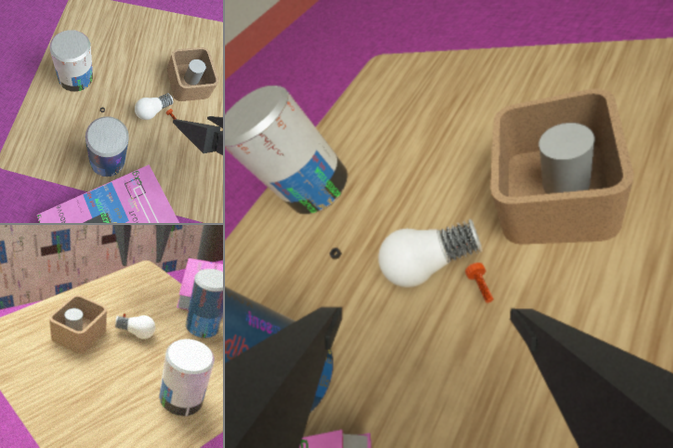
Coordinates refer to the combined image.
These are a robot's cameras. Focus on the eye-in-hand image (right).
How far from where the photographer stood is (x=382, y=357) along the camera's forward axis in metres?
0.233

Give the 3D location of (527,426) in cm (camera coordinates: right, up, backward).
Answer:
(4.3, -11.3, -19.2)

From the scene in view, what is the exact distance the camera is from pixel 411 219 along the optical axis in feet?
0.968

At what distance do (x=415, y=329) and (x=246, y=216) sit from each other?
0.264 metres

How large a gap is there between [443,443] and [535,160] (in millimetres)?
219

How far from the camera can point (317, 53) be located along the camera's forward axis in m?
0.558

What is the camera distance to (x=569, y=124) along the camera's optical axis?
0.239 metres

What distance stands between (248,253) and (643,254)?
35.4 cm

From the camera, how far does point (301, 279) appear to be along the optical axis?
292 millimetres

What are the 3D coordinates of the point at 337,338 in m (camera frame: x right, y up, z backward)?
(-0.088, -0.090, -0.251)

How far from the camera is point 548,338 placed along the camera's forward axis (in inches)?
4.08

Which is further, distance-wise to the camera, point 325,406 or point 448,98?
point 448,98

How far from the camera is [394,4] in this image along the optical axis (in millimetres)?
564

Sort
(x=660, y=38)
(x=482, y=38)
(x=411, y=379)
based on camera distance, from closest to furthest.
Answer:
(x=411, y=379) → (x=660, y=38) → (x=482, y=38)

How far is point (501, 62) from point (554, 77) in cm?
6.9

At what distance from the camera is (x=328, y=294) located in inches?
10.82

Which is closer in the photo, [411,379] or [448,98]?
[411,379]
